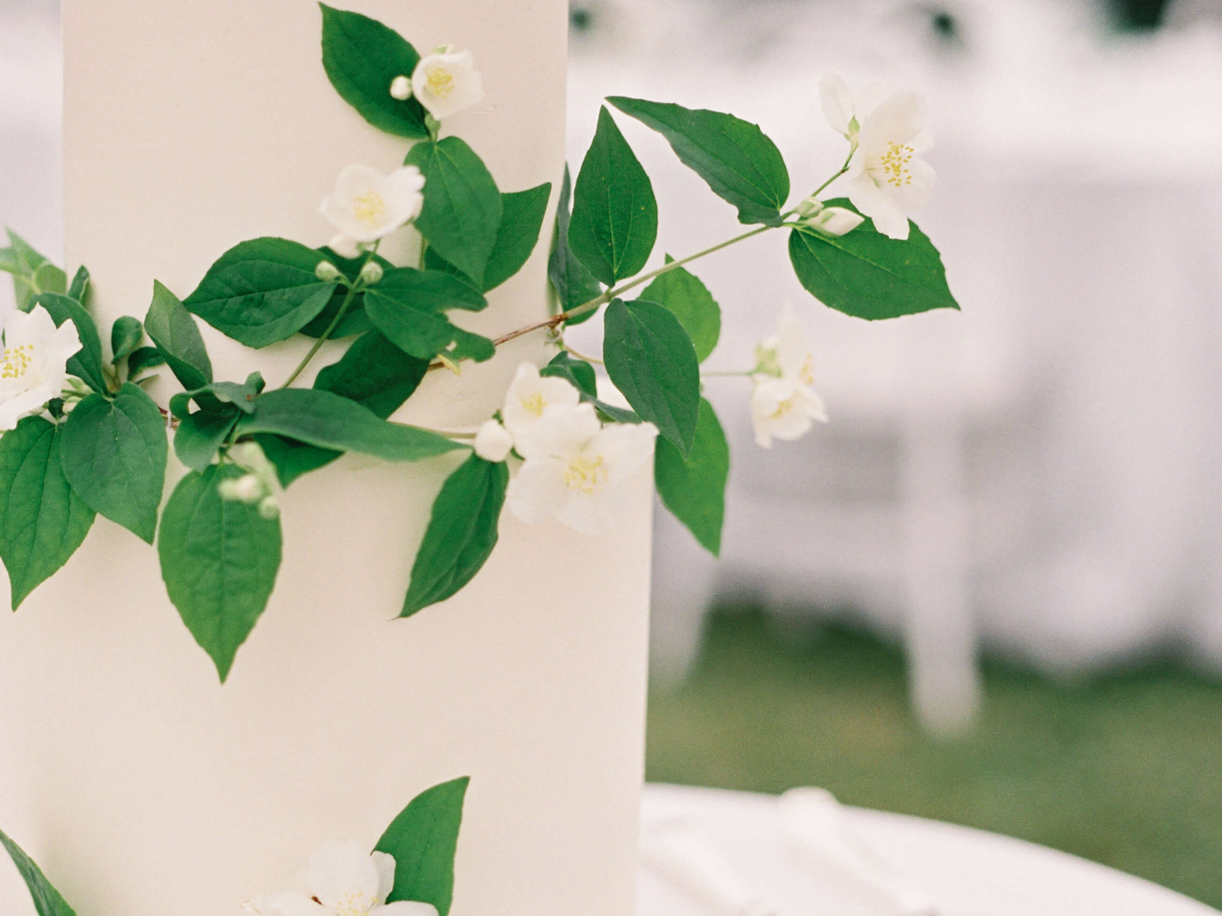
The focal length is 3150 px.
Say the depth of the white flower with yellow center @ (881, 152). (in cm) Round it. 91cm
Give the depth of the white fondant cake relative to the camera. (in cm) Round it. 90cm
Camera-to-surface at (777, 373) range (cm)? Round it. 100cm
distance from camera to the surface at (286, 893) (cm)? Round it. 90cm
